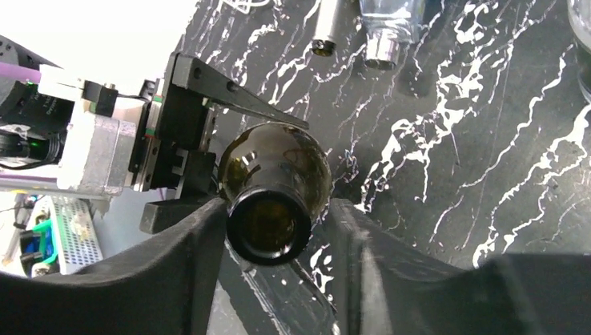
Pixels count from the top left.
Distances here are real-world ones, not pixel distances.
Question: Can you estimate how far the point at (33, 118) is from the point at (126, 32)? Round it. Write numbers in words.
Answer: fifty-eight centimetres

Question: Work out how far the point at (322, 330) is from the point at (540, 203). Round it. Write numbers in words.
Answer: twenty-six centimetres

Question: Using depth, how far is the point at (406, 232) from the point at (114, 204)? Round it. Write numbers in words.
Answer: seventy-three centimetres

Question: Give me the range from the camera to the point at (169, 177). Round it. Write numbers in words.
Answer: twenty-eight centimetres

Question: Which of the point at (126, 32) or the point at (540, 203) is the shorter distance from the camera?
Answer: the point at (540, 203)

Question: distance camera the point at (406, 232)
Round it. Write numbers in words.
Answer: thirty-five centimetres

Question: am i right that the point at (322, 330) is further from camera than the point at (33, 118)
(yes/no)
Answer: yes

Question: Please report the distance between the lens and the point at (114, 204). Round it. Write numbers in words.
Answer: eighty-four centimetres

